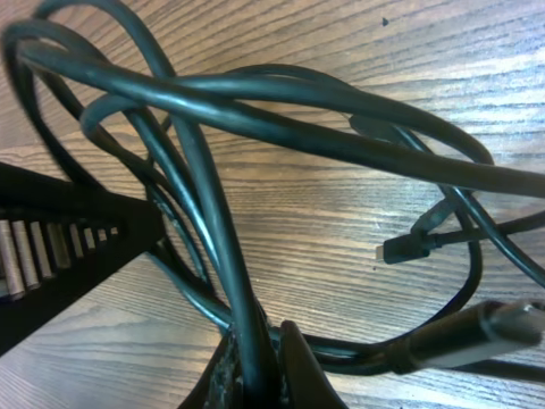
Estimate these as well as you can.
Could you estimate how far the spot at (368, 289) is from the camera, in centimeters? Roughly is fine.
21 cm
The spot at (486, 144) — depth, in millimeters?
168 mm
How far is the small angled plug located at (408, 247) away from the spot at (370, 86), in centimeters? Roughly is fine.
9 cm
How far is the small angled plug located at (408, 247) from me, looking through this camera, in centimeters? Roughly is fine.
18 cm
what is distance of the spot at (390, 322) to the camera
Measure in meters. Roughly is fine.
0.20 m
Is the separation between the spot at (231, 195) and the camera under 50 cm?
yes
